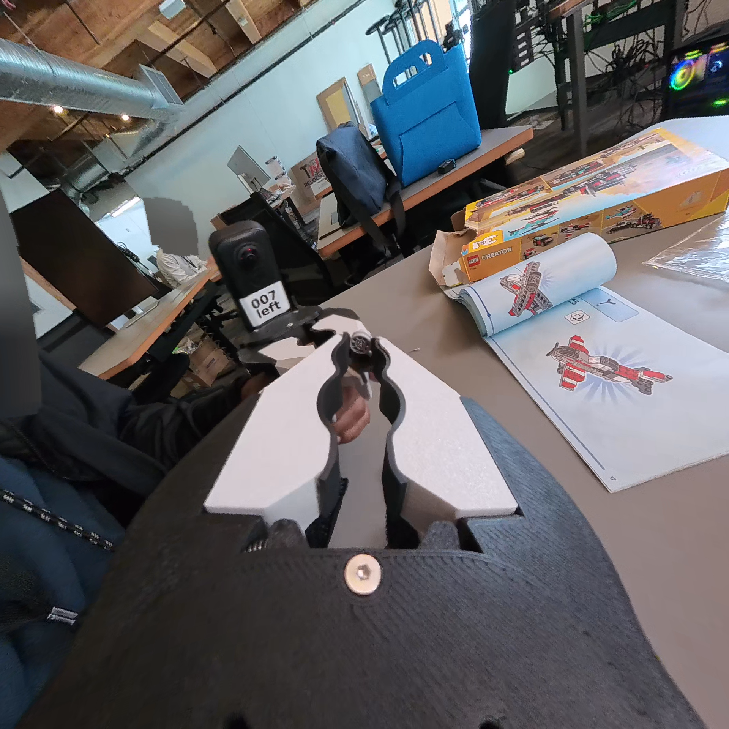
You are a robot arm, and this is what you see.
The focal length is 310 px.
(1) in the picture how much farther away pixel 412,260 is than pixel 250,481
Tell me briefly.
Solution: by 53.8 centimetres
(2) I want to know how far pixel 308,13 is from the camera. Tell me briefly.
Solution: Somewhere near 488.9 centimetres.
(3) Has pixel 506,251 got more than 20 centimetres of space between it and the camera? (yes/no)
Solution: yes
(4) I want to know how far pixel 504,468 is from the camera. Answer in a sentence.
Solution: I'd estimate 7.4 centimetres.
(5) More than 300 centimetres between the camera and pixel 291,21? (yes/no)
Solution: yes
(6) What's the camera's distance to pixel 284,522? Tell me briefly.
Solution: Maybe 6.2 centimetres.
